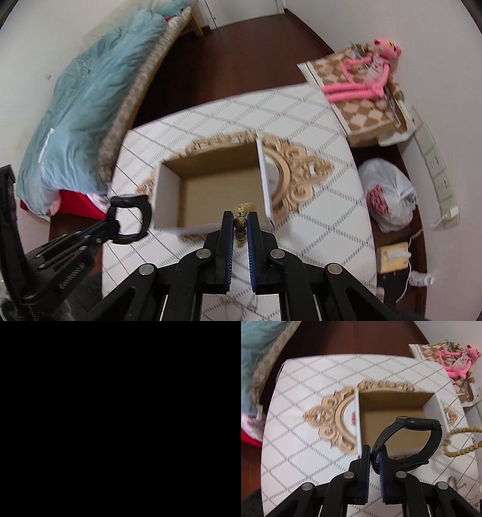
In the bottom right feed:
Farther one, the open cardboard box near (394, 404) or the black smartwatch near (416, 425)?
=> The open cardboard box
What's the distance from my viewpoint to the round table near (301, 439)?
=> 281 millimetres
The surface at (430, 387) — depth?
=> 361 millimetres
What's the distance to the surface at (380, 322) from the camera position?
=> 1300 millimetres
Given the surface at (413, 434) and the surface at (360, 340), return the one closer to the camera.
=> The surface at (413, 434)
